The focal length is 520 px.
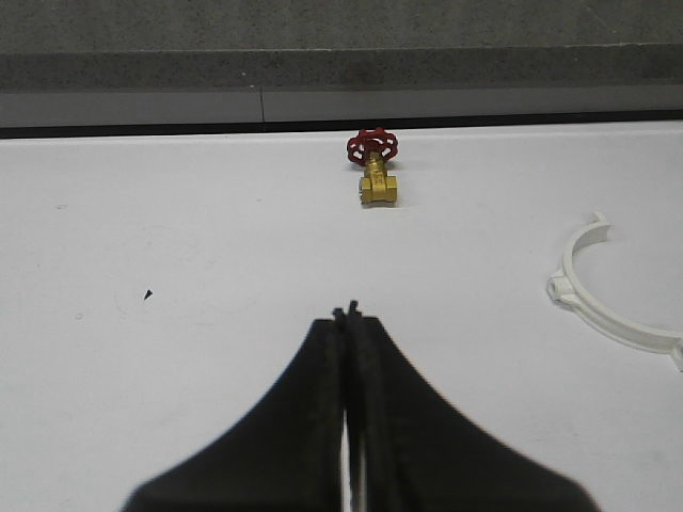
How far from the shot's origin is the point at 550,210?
0.494 metres

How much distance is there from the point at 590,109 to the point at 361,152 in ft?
0.906

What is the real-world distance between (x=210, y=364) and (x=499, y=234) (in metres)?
0.271

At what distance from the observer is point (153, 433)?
13.21 inches

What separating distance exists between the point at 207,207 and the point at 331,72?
0.614ft

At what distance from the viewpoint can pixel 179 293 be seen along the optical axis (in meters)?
0.419

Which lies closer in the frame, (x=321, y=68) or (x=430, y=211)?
(x=430, y=211)

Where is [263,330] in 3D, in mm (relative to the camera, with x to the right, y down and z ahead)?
(-60, 74, 395)

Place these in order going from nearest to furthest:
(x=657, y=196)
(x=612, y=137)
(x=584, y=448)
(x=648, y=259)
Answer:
(x=584, y=448), (x=648, y=259), (x=657, y=196), (x=612, y=137)

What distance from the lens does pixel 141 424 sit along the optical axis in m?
0.340

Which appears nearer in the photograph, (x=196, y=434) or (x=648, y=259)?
(x=196, y=434)

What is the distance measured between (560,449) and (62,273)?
0.395 m

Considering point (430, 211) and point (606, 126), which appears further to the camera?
point (606, 126)

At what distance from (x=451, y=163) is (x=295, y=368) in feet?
1.564

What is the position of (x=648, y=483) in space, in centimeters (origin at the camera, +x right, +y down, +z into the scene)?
(18.3, 15.0, 31.4)

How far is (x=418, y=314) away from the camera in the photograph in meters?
0.406

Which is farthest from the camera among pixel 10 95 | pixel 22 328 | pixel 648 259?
pixel 10 95

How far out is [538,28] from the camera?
21.91 inches

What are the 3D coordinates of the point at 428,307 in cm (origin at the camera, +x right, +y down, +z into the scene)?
(6.7, 5.9, 41.1)

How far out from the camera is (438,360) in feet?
1.234

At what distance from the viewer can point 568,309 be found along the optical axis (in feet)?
1.344

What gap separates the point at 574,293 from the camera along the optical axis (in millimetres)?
404

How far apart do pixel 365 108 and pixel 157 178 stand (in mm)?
233
